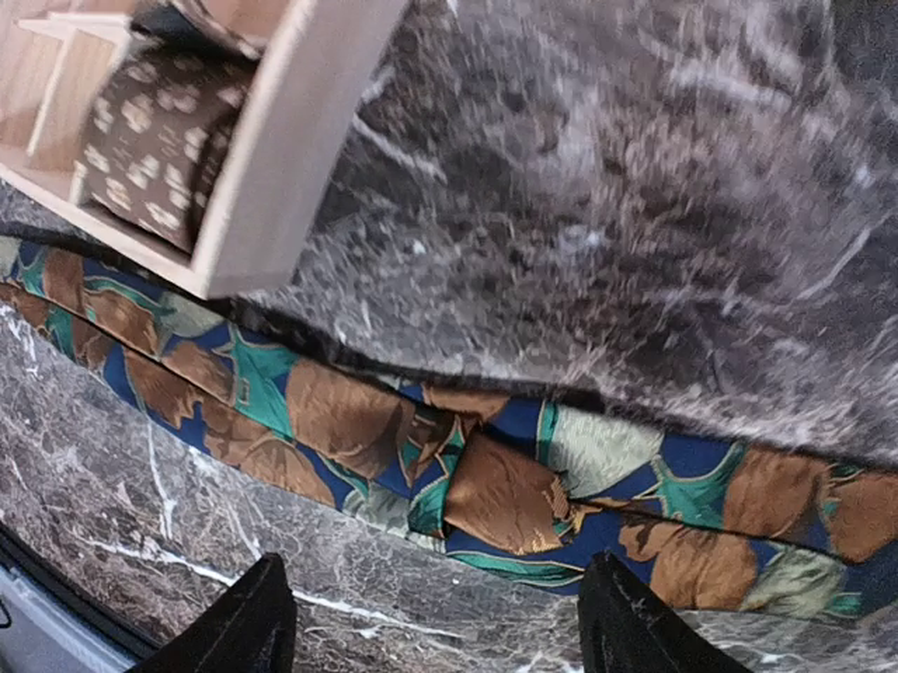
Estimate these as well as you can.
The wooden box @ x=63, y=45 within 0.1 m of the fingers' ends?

no

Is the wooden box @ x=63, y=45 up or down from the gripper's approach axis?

up

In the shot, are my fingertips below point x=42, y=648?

no

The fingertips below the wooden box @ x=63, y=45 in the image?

yes

